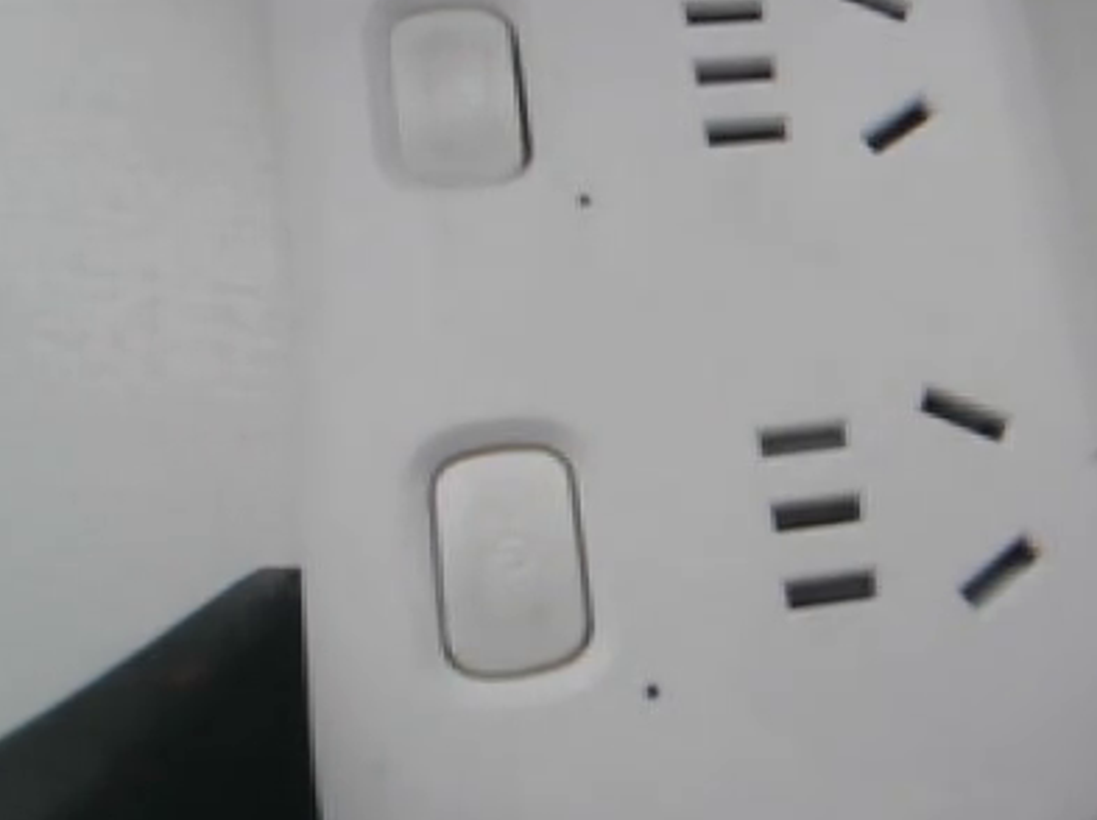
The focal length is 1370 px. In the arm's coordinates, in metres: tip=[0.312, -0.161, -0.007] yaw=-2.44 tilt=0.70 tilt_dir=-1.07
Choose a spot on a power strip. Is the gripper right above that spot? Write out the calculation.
Power strip: at (724, 313)
Where the gripper would land: (762, 728)
Offset right in the image ≈ -0.006 m
Offset up in the image ≈ 0.033 m
Image right, in the arm's axes = (cos(yaw), sin(yaw)) = (cos(-2.44), sin(-2.44)) = (-0.764, -0.645)
Image up, in the arm's axes = (-sin(yaw), cos(yaw)) = (0.645, -0.764)
Move = offset right · image right + offset up · image up = -0.006 · (-0.764, -0.645) + 0.033 · (0.645, -0.764) = (0.026, -0.021) m
Target = tip + move = (0.312, -0.161) + (0.026, -0.021) = (0.338, -0.182) m
Length of the move = √(0.026² + (-0.021)²) = 0.033 m
Lined up (within 0.02 m)? 0.033 ≥ 0.02, so no
